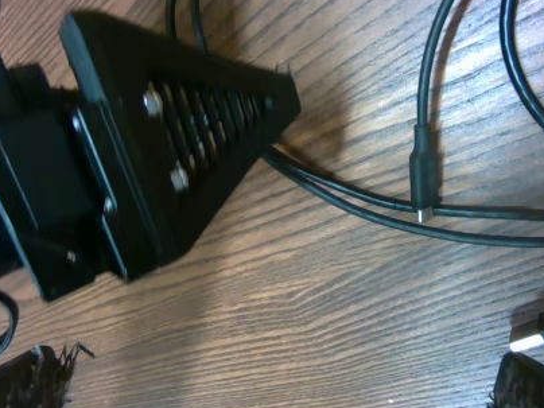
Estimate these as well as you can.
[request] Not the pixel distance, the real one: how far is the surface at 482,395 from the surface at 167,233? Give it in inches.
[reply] 6.6 in
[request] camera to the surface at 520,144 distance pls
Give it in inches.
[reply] 6.7 in
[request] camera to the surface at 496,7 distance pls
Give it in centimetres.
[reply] 16.5 cm
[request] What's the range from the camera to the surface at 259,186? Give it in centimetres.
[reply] 23.3 cm
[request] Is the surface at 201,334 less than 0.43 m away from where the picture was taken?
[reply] yep
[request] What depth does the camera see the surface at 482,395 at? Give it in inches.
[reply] 7.7 in
